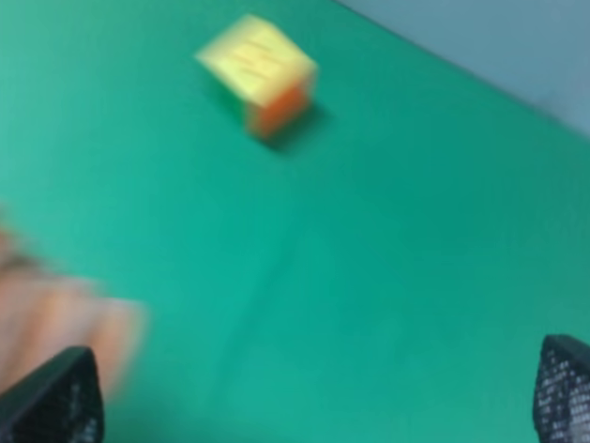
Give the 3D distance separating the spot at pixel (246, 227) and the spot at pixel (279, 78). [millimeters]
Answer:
119 mm
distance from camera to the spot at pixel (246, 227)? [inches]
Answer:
17.9 in
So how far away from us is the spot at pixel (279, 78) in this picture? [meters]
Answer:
0.442 m
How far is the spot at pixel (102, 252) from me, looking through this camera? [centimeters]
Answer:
43.8 cm
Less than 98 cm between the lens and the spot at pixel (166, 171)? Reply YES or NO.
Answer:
YES
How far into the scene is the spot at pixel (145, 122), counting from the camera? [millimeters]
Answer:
477 mm
